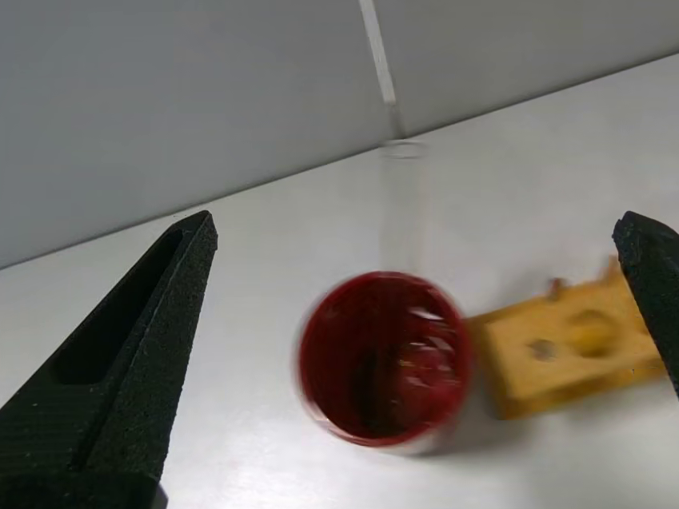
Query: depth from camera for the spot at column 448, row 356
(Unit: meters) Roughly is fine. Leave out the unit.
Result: 0.30
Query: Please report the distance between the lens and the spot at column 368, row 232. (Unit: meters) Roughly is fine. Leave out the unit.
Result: 0.37
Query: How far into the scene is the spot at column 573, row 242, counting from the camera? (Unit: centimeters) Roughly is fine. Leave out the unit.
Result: 33
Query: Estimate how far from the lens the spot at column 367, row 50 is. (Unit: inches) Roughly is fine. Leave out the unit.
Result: 13
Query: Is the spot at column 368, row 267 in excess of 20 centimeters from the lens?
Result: Yes.
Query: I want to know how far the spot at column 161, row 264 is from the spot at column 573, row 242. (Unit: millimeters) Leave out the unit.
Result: 296
